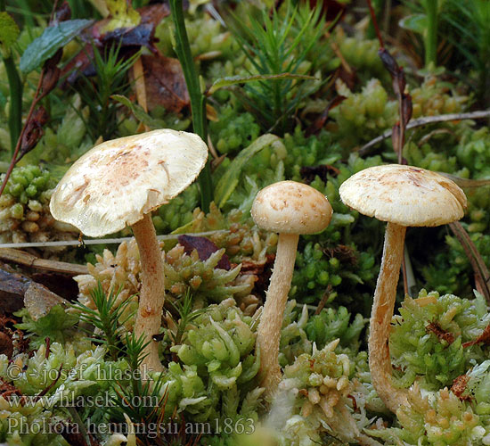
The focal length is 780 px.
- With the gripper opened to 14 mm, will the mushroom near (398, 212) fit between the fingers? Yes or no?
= no
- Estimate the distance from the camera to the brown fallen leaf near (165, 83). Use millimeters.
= 272
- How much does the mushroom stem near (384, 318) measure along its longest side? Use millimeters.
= 46
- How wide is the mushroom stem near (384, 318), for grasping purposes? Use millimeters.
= 4
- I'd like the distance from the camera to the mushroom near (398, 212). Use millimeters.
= 169
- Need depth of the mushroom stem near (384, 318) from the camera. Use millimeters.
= 192
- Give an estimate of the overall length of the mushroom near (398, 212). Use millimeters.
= 54
